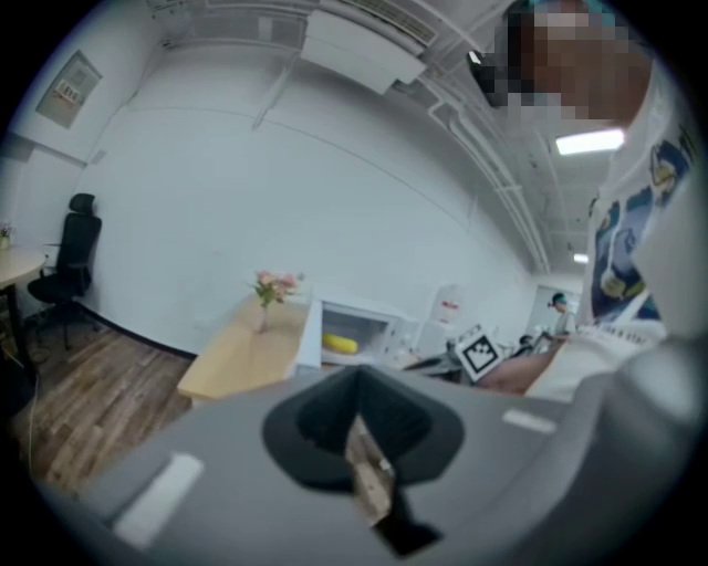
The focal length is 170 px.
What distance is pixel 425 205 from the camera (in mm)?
1637

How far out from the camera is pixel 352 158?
1.26m

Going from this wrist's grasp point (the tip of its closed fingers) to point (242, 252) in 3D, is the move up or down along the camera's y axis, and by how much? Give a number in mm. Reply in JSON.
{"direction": "up", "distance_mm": 281}

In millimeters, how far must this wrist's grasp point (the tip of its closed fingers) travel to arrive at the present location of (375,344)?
639

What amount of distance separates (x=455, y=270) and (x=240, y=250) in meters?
2.33

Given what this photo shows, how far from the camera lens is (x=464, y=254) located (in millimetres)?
2029

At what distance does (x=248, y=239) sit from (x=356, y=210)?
2.923 feet

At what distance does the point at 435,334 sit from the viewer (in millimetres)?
1782

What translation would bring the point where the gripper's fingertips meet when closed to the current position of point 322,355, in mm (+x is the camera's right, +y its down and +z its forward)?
(-130, 213, 471)

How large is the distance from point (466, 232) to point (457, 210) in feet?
1.12

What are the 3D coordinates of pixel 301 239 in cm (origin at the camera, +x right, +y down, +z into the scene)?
(-41.5, -34.1, 122.2)

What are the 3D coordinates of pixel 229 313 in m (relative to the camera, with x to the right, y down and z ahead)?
(-0.977, 0.232, 1.105)

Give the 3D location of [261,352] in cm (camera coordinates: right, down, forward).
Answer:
(-34.1, 24.9, 53.4)

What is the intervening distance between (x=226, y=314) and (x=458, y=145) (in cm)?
338.9

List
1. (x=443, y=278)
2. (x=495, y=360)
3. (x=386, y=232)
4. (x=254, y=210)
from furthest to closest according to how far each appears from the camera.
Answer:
(x=443, y=278)
(x=386, y=232)
(x=254, y=210)
(x=495, y=360)

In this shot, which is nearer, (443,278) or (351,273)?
(351,273)

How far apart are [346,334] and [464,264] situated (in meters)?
2.04

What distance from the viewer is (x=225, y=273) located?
3.433ft

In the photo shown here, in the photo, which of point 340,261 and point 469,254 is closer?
point 340,261

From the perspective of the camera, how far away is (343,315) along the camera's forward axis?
86.9 centimetres

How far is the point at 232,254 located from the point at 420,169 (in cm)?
198.6

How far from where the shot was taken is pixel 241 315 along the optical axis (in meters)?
0.76

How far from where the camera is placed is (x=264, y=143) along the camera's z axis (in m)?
0.97

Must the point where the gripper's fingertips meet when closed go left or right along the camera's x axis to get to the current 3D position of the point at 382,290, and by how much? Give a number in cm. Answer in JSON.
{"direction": "right", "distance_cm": 24.7}

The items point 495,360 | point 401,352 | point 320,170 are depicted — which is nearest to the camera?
point 495,360

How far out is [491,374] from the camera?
22.4 cm

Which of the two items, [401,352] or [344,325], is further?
[344,325]
